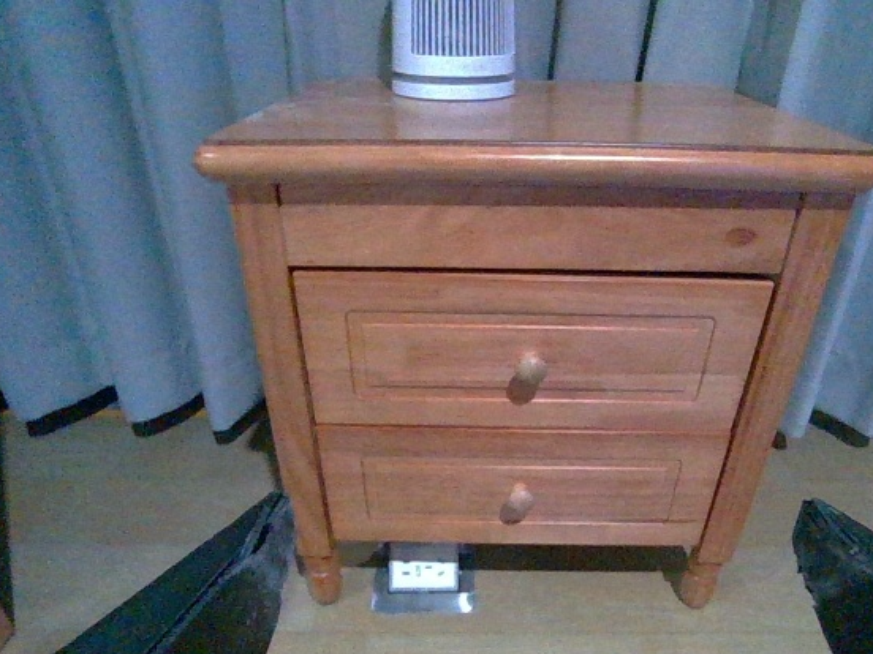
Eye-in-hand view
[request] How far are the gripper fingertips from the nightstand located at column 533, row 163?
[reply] Around 13.2 inches
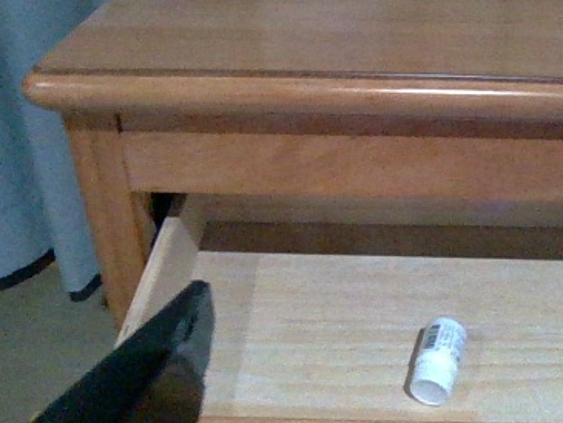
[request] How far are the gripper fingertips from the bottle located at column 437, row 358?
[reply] Around 13.2 inches
